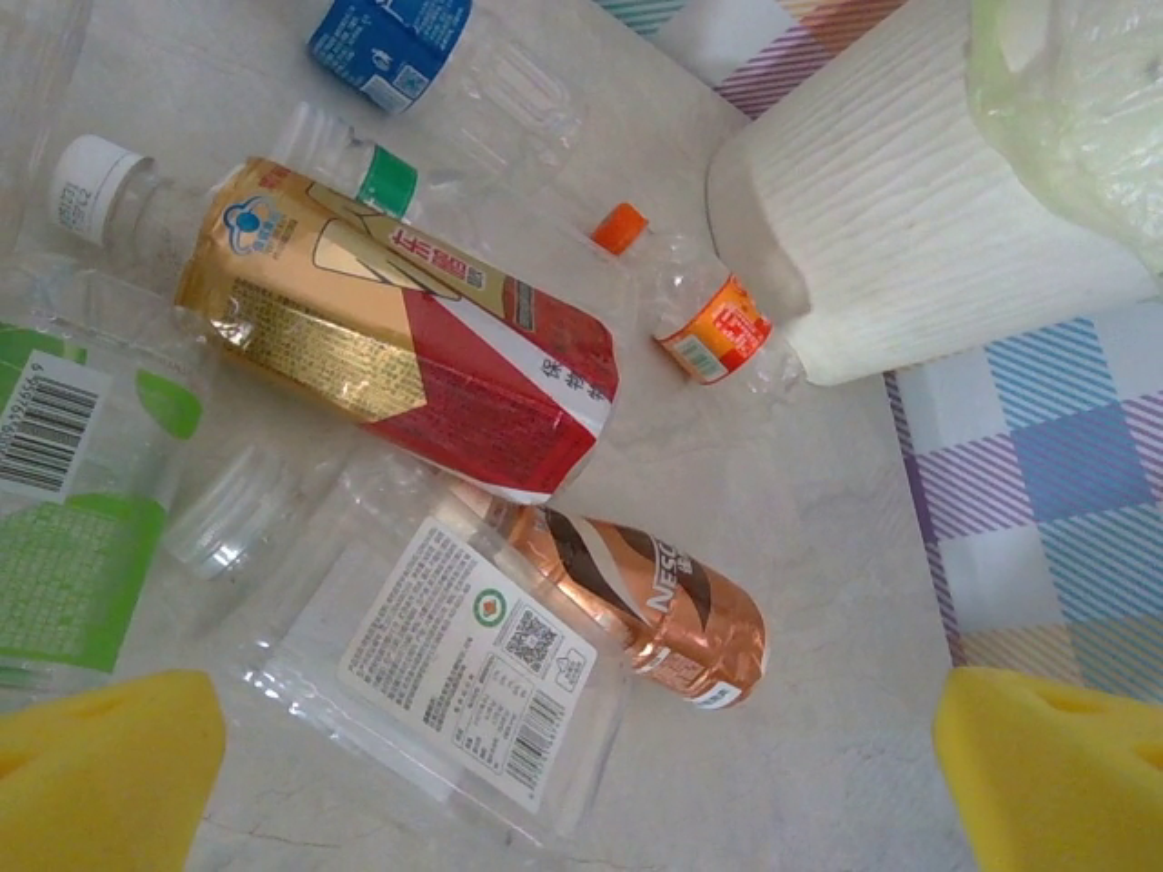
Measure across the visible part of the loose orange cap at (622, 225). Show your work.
Physical span ≈ 2.8 cm
Opposite edges: (603, 248), (637, 209)
Span in the image = √((637 − 603)² + (248 − 209)²) = 52 px
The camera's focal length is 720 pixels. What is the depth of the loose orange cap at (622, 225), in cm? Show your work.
Depth = focal length × physical span ÷ span in the image = 720 × 2.8 ÷ 52 = 38.8 cm
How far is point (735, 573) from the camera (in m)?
0.425
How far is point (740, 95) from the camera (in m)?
0.622
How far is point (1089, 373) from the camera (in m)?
0.622
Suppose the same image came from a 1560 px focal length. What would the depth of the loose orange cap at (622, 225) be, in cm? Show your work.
Depth = focal length × physical span ÷ span in the image = 1560 × 2.8 ÷ 52 = 84.0 cm
